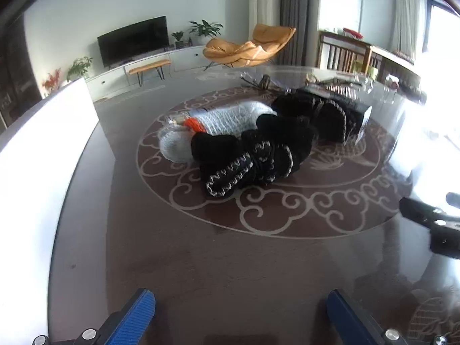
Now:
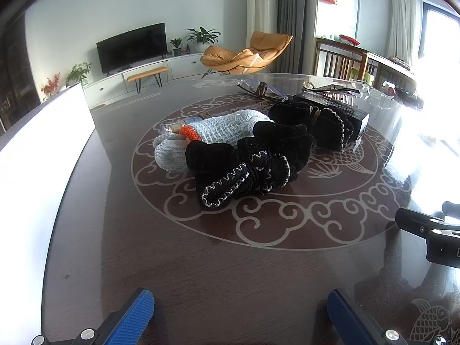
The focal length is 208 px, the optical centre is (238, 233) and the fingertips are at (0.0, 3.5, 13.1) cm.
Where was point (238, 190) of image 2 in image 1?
[242, 180]
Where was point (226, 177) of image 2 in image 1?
[231, 167]
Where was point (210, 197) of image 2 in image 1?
[215, 186]
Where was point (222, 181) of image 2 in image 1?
[227, 171]
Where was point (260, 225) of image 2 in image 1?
[263, 213]
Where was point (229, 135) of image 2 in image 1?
[233, 127]
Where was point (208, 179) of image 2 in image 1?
[213, 169]
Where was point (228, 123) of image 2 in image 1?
[232, 115]
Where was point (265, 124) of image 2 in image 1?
[268, 116]
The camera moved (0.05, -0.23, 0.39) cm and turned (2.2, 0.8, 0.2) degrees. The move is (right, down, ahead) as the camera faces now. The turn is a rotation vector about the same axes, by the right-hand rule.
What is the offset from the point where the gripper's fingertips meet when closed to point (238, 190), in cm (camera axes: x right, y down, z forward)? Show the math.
Match in image 1: (242, 180)
Lens distortion: small
With the camera's turn undone = (242, 180) rotated by (-2.2, -0.8, -0.2) degrees = (239, 188)
Parallax in y = 188 - 190 = -2 px, too small to triangulate
Estimated depth ~ 13.0 cm
Right of the camera = (x - centre x) * depth / focal length = (238 - 238) * 13.0 / 208 = 0.0 cm
Down from the camera = (y - centre y) * depth / focal length = (190 - 233) * 13.0 / 208 = -2.7 cm
From the fingertips = (right, down, depth) - fingertips = (0.0, -2.7, 13.0) - (0.0, 3.5, 13.1) = (0.0, -6.2, -0.1) cm
Between the fingers? no
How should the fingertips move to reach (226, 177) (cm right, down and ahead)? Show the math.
Match in image 1: (231, 167)
Lens distortion: small
With the camera's turn undone = (231, 167) rotated by (-2.2, -0.8, -0.2) degrees = (228, 176)
Parallax in x = 228 - 226 = 2 px, too small to triangulate
Estimated depth ~ 12.2 cm
Right of the camera = (x - centre x) * depth / focal length = (226 - 238) * 12.2 / 208 = -0.7 cm
Down from the camera = (y - centre y) * depth / focal length = (177 - 233) * 12.2 / 208 = -3.3 cm
From the fingertips = (right, down, depth) - fingertips = (-0.7, -3.3, 12.2) - (0.0, 3.5, 13.1) = (-0.7, -6.8, -0.9) cm
Between the fingers? no
